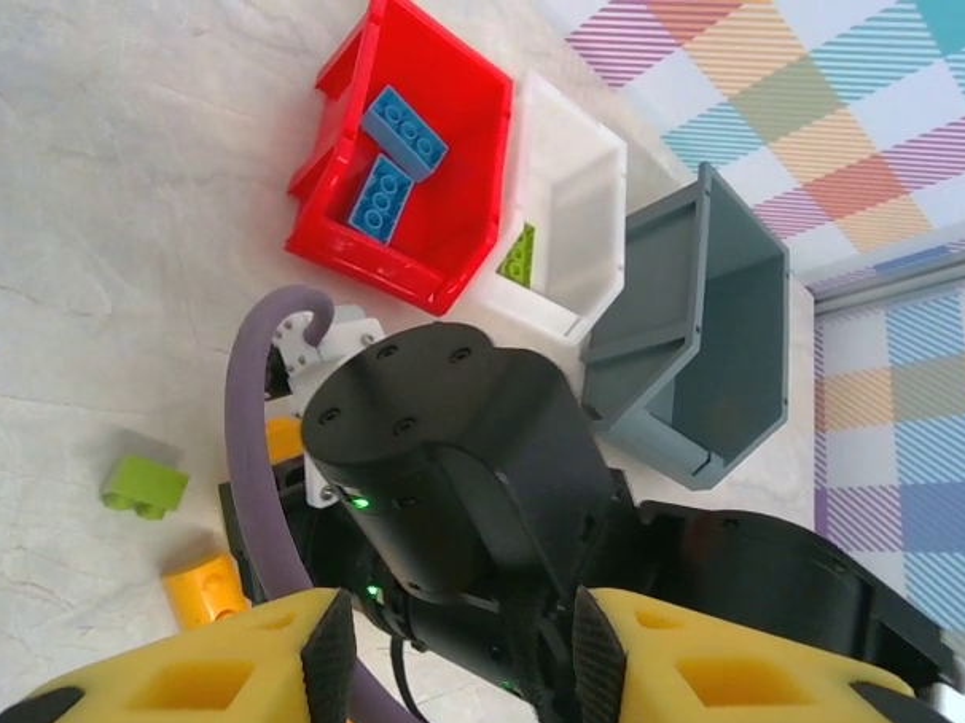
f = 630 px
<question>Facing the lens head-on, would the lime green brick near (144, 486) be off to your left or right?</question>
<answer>right</answer>
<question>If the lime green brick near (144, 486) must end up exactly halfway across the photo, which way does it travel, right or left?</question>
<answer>right</answer>
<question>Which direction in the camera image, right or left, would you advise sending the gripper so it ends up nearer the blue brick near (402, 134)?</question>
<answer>left</answer>
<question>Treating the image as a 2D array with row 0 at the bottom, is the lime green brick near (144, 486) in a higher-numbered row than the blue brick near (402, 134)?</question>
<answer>no</answer>
